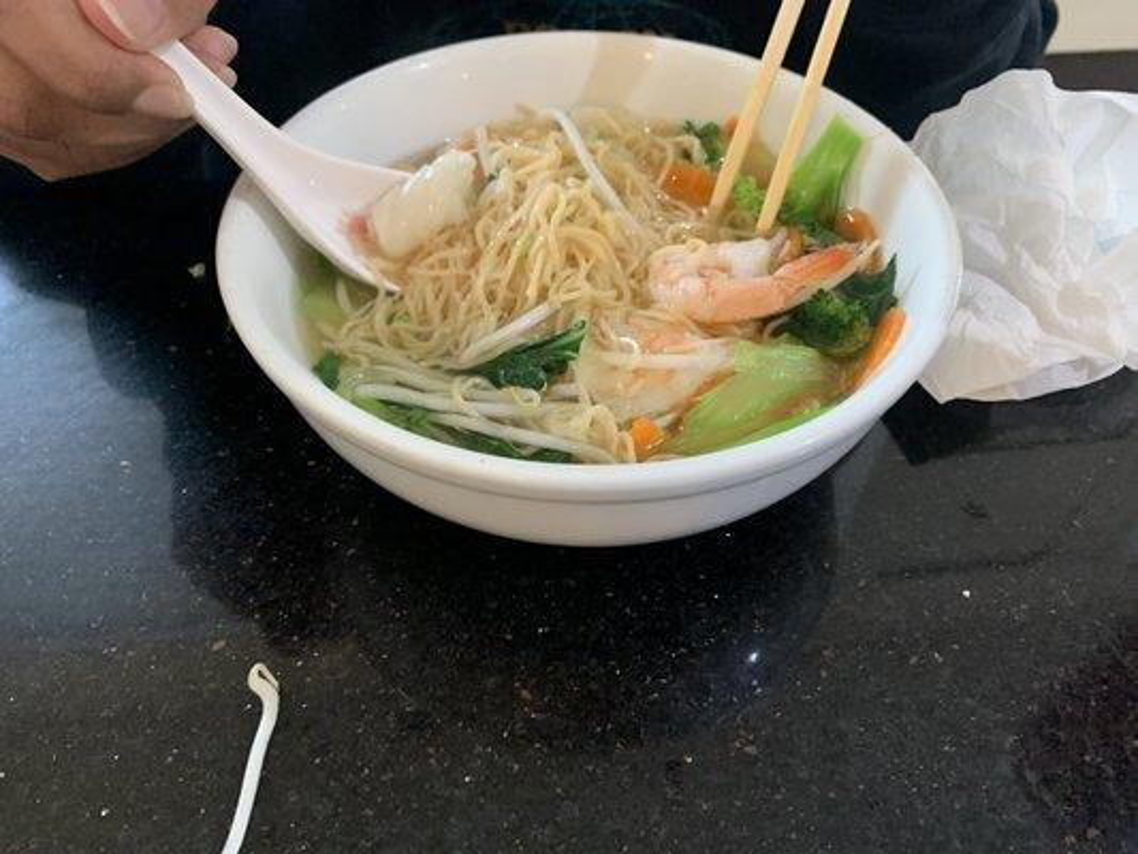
- Work out how far the shrimp at (746, 278) is from the camera's viewpoint. [centimeters] Just the number.
= 45.0
- What depth does the camera see the white plastic spoon at (287, 165) at? [centimeters] Just the number.
= 43.9
- If you measured the shrimp at (746, 278) with a tape, what would you get along its longest side? [centimeters] Just the number.
= 6.2
- Give your best guess for how wide the shrimp at (746, 278) is. [centimeters] Just the number.
= 2.1
- dist the shrimp at (746, 278) to the white plastic spoon at (287, 165)? [centimeters] Just the number.
= 13.1
